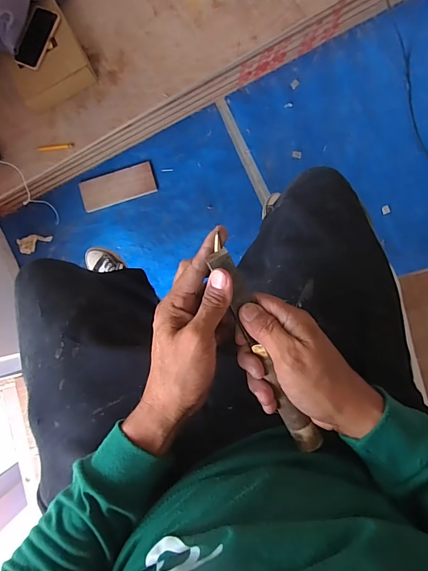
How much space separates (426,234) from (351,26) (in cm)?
71.4

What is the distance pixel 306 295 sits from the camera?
457 mm

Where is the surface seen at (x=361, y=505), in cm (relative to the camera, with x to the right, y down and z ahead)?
(11.1, 16.6, 29.0)

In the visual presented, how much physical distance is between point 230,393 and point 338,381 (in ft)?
0.52

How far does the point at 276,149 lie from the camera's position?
1265mm

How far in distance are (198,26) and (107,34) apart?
0.848ft

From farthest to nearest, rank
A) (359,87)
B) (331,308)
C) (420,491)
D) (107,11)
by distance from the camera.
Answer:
1. (359,87)
2. (107,11)
3. (331,308)
4. (420,491)

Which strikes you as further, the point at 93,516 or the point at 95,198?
the point at 95,198

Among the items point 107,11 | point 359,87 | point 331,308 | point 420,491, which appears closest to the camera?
point 420,491

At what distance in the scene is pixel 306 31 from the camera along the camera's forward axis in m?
1.16

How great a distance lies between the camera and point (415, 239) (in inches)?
48.30

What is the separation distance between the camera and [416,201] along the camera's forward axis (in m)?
1.21

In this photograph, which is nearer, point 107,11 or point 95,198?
point 107,11

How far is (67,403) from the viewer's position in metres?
0.44

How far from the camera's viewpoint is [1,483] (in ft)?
2.74

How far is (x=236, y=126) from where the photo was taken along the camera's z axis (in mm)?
1265

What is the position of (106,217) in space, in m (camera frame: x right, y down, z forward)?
(-0.372, -0.235, 1.283)

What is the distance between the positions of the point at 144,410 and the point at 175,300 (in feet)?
0.33

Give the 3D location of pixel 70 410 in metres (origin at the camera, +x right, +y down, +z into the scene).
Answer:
(-0.171, 0.148, 0.442)

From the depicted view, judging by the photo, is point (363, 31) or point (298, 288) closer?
point (298, 288)

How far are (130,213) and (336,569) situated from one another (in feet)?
3.84

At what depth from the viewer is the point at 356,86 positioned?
121.4 cm

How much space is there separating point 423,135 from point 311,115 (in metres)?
0.36
